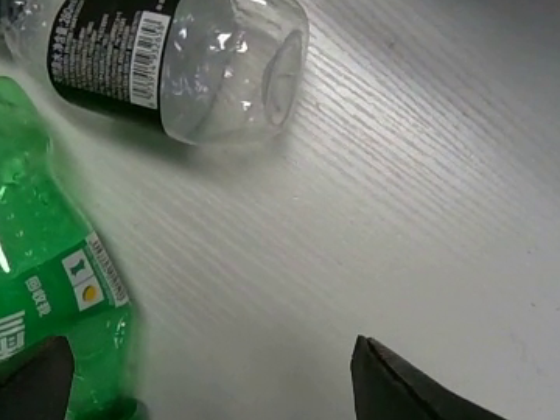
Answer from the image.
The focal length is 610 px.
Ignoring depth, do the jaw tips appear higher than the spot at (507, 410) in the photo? yes
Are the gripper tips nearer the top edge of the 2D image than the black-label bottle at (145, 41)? no
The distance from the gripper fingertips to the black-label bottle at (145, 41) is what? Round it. 11 cm
